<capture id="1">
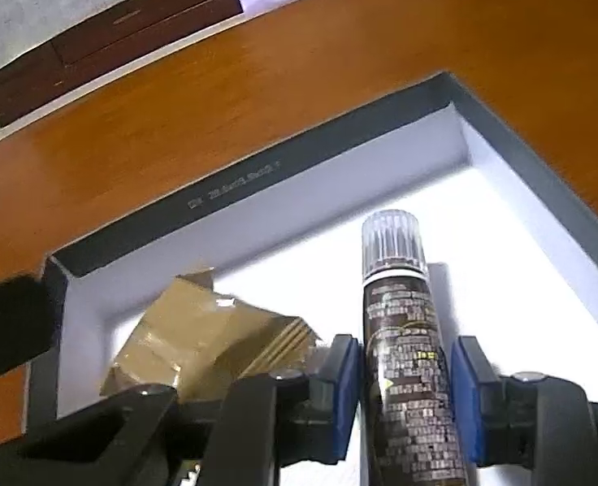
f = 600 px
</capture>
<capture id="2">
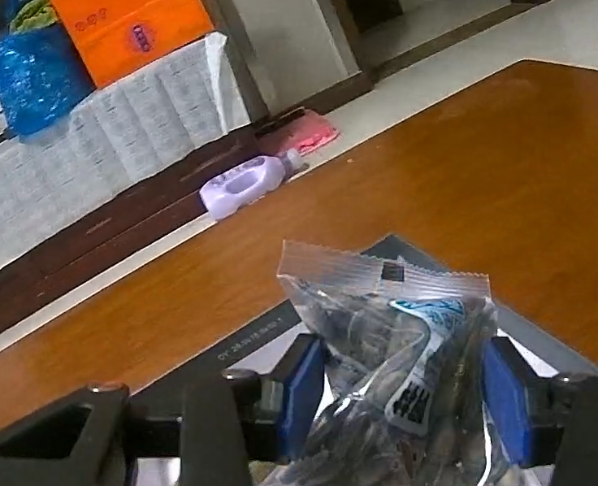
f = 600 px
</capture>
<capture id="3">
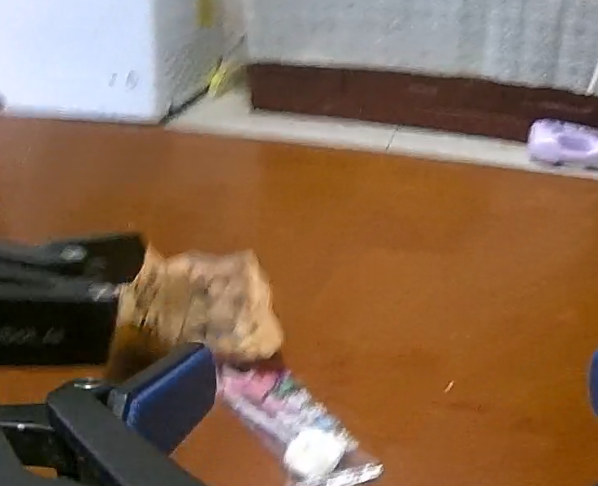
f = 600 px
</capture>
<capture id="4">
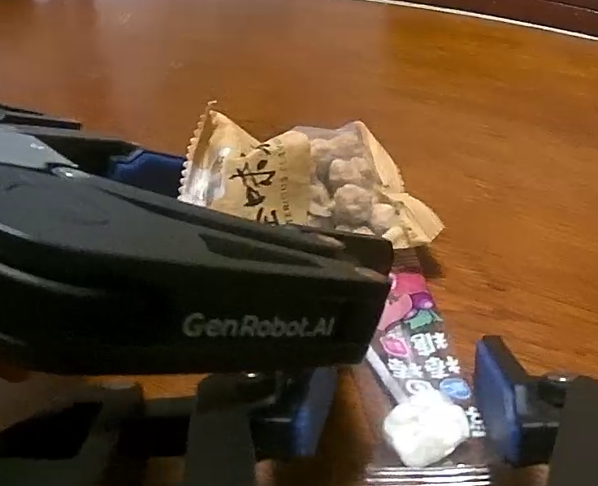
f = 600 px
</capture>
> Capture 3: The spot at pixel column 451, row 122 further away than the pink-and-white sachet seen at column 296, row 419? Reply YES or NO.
YES
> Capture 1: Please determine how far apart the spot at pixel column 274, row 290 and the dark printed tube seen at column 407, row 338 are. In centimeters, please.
10.1cm
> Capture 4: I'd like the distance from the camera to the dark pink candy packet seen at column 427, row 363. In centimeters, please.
17.9cm
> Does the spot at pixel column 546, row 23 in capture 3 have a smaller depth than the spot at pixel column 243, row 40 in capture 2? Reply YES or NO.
YES
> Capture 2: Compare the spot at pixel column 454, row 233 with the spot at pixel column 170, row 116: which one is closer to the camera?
the spot at pixel column 454, row 233
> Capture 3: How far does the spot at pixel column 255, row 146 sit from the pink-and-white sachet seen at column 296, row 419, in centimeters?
33.1cm
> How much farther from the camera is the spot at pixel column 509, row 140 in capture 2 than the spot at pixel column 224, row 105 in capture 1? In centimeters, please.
7.8cm
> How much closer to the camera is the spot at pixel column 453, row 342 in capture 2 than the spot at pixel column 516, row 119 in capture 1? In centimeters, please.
12.8cm
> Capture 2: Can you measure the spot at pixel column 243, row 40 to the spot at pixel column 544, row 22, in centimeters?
126.4cm
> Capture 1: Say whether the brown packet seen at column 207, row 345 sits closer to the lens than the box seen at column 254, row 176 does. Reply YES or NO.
YES
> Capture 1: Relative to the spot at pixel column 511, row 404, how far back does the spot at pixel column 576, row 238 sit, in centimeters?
6.4cm
